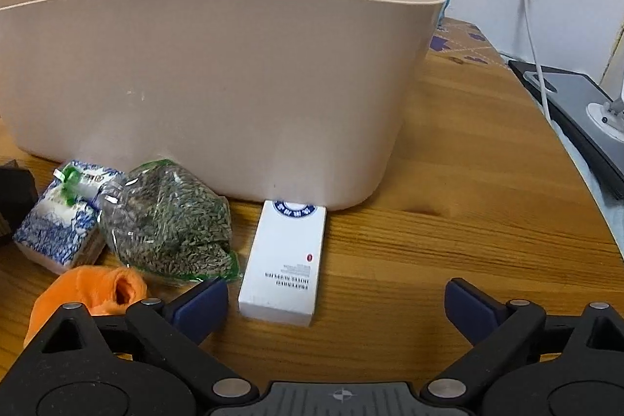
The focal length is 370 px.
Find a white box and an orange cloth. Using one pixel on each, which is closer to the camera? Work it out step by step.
White box: at (283, 268), depth: about 15.7 cm
Orange cloth: at (106, 290), depth: about 12.0 cm
Depths: 12.0 < 15.7
Closer to the camera: orange cloth
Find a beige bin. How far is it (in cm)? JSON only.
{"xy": [261, 65], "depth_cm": 12.7}
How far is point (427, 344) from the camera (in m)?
0.154
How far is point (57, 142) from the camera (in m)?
0.173
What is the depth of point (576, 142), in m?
0.435
